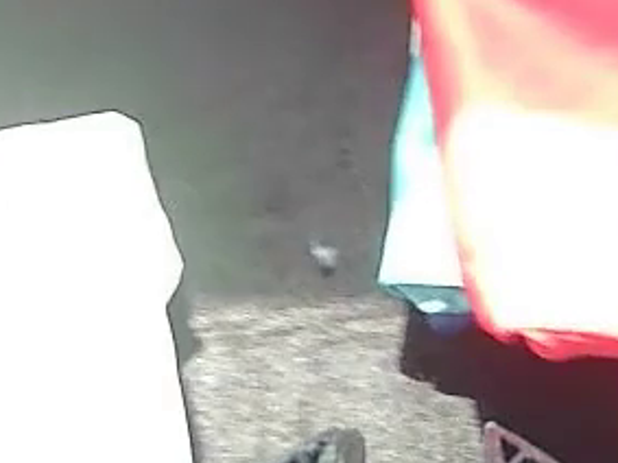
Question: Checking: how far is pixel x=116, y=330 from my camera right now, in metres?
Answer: It's about 0.285 metres away.

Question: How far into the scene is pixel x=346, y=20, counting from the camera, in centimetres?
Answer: I'd say 34.7 centimetres.

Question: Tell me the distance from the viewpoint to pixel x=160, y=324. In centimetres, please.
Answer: That's 28.7 centimetres.

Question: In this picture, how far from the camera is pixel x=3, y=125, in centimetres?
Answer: It's about 31.2 centimetres away.

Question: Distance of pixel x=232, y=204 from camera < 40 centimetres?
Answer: Yep

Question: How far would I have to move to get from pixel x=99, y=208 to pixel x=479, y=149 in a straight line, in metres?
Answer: They're about 0.114 metres apart.

